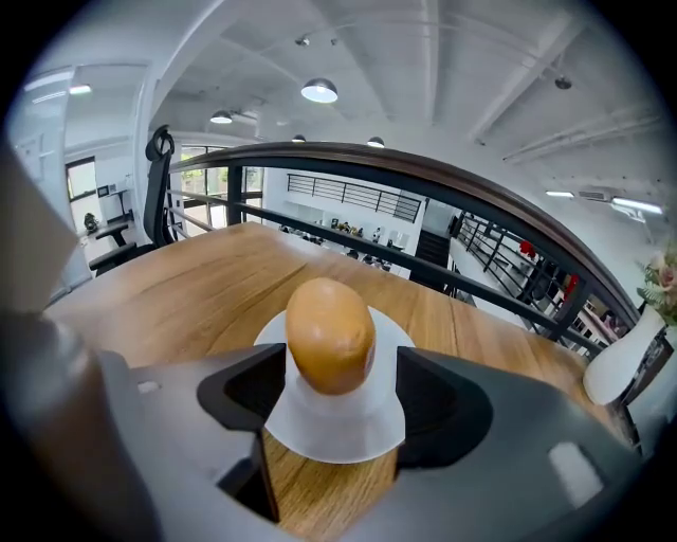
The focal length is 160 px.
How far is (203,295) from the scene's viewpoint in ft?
0.535

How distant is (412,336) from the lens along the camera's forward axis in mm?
174

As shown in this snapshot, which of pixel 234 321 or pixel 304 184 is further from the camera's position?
pixel 304 184

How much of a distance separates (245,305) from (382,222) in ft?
19.164

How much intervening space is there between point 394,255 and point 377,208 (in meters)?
5.844

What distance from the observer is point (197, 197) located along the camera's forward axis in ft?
2.541

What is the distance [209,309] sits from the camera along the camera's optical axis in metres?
0.150

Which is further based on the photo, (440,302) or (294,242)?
(294,242)

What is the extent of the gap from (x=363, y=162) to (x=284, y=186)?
7502 mm

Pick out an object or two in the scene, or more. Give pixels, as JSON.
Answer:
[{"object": "plate", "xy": [340, 423]}]

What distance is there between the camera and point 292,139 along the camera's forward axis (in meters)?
4.942

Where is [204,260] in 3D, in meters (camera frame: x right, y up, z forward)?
(-0.228, 0.010, 0.221)

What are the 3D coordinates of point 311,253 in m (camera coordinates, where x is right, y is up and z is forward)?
(-0.056, 0.026, 0.311)

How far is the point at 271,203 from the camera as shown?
6366 millimetres

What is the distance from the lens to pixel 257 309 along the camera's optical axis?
16.8 cm

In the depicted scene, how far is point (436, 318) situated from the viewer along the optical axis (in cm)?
20.8

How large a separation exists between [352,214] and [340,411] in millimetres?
6247

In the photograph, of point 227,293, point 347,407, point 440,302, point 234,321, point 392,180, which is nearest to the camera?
point 347,407
